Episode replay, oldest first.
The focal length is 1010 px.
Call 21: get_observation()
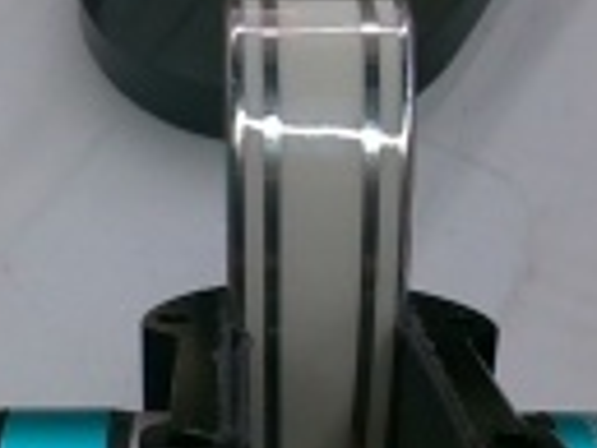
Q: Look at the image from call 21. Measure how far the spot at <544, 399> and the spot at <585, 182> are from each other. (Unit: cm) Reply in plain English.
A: Straight-line distance, the spot at <544, 399> to the spot at <585, 182>: 8.0 centimetres.
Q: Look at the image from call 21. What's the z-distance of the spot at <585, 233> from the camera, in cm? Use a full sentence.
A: From the lens, the spot at <585, 233> is about 33.2 centimetres away.
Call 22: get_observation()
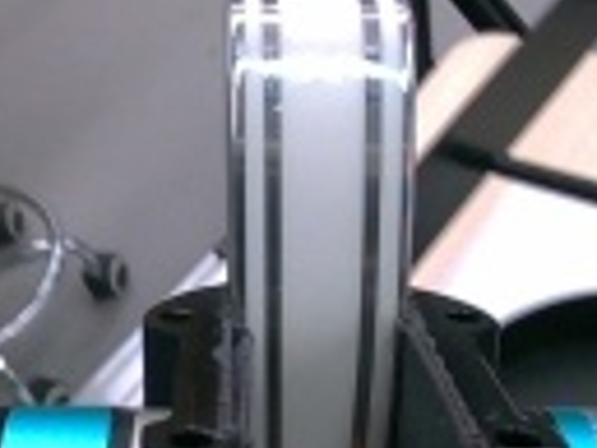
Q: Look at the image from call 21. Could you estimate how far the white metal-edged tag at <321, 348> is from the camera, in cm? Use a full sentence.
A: The camera sees the white metal-edged tag at <321, 348> at a depth of 9.2 centimetres.
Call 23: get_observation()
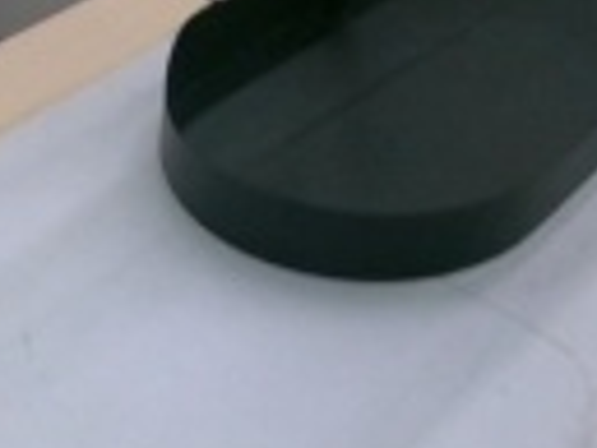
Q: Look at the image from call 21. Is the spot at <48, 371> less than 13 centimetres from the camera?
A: no
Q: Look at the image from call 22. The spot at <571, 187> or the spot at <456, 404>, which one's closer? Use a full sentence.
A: Depth-wise, of the spot at <456, 404> and the spot at <571, 187>, the nearer is the spot at <456, 404>.
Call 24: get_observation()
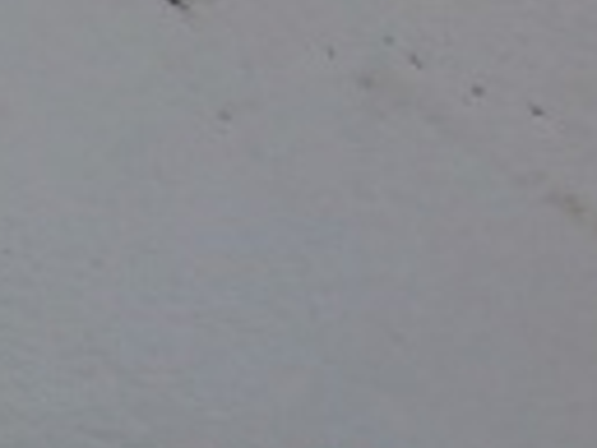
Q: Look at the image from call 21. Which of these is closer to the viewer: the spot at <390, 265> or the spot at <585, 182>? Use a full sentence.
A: Measured from the camera, the closer of the spot at <390, 265> and the spot at <585, 182> is the spot at <390, 265>.
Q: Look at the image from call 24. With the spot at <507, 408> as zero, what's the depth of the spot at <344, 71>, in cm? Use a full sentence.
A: Relative to the camera, the spot at <344, 71> is deeper than the spot at <507, 408> by 6.5 centimetres.
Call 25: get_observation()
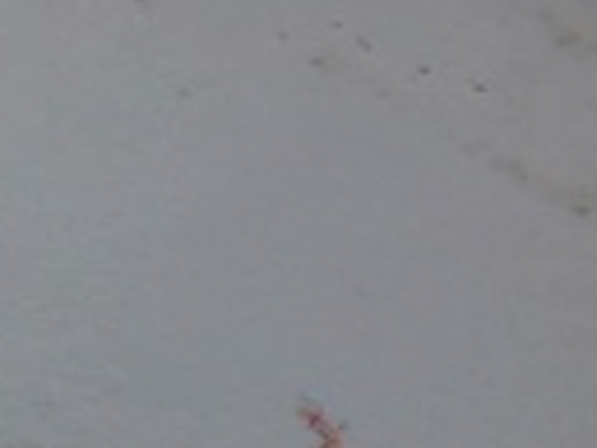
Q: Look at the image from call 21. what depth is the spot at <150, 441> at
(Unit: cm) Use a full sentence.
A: In camera coordinates, the spot at <150, 441> has a depth of 8.1 centimetres.
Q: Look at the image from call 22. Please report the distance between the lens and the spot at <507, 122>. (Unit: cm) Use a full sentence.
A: Relative to the camera, the spot at <507, 122> sits at a depth of 23.4 centimetres.
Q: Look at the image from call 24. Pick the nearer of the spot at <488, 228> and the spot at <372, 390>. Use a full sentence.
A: Between the spot at <372, 390> and the spot at <488, 228>, the nearer to the camera turns out to be the spot at <372, 390>.
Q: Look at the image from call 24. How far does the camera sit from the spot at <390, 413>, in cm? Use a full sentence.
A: The camera is separated from the spot at <390, 413> by 16.9 centimetres.
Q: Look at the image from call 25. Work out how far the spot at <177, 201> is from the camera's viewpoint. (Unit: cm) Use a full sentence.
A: From the lens, the spot at <177, 201> is about 19.8 centimetres away.
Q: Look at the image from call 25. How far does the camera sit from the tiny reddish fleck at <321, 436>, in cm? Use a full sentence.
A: Measured from the camera, the tiny reddish fleck at <321, 436> is 16.1 centimetres away.
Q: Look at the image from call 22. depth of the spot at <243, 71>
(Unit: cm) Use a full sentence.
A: Seen from the camera, the spot at <243, 71> lies at a depth of 9.3 centimetres.
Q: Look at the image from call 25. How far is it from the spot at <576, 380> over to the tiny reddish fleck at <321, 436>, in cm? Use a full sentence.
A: Measured point to point, the spot at <576, 380> and the tiny reddish fleck at <321, 436> are 5.2 centimetres apart.
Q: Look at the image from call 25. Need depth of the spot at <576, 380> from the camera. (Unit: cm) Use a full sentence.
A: The spot at <576, 380> lies at roughly 18.5 centimetres from the camera.
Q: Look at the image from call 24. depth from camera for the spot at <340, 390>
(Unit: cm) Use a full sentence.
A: The distance between the lens and the spot at <340, 390> is 17.1 centimetres.
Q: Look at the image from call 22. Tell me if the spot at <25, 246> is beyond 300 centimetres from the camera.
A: no
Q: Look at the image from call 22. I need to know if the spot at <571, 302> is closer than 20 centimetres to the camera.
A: no
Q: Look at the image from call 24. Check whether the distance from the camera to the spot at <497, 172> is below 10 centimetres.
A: no
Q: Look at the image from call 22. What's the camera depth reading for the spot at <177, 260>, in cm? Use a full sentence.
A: Seen from the camera, the spot at <177, 260> lies at a depth of 134.3 centimetres.
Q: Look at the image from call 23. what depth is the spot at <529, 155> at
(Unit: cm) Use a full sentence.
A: Seen from the camera, the spot at <529, 155> lies at a depth of 39.5 centimetres.
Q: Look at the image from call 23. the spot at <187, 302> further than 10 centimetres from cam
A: yes
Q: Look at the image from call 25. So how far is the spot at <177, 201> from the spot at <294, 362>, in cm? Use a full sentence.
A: distance from the spot at <177, 201> to the spot at <294, 362> is roughly 4.5 centimetres
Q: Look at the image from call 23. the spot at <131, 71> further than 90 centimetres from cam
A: no
